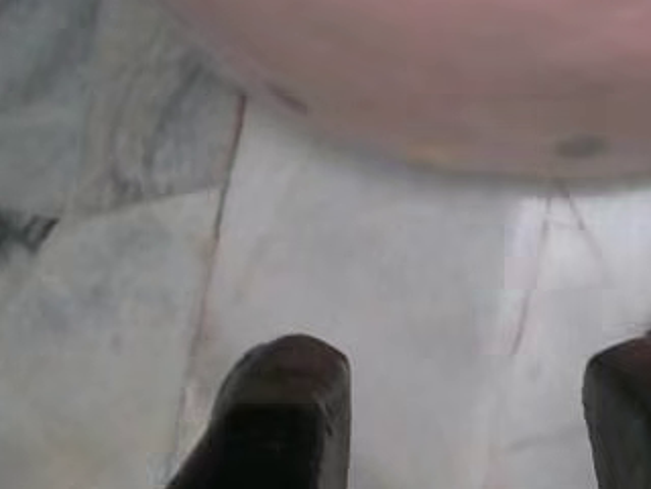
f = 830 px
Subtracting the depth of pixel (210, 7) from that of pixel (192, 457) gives -392 millimetres.
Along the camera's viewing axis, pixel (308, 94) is 519 millimetres out.
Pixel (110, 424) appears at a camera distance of 725 millimetres.
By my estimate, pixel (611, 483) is 91 millimetres from the camera.
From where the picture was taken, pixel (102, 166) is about 734 millimetres away.
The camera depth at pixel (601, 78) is 408 millimetres.
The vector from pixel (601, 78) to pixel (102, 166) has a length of 462 millimetres.
